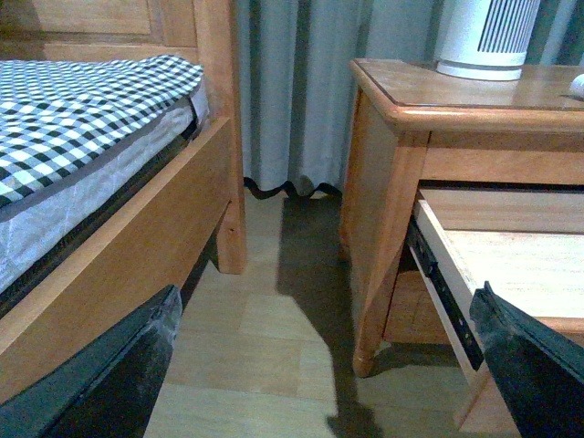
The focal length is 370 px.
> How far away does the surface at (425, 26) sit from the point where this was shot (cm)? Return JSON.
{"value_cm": 86.8}
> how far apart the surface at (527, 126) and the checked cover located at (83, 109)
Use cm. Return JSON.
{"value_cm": 45.6}
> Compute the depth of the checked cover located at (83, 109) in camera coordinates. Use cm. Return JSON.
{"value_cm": 35.2}
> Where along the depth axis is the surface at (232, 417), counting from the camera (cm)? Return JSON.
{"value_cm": 57.6}
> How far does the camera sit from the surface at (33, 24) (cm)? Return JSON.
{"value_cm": 63.8}
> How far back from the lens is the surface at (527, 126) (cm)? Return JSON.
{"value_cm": 38.5}
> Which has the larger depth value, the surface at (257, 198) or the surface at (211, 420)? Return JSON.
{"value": "surface at (257, 198)"}
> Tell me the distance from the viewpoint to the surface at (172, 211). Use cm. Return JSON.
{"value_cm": 43.3}
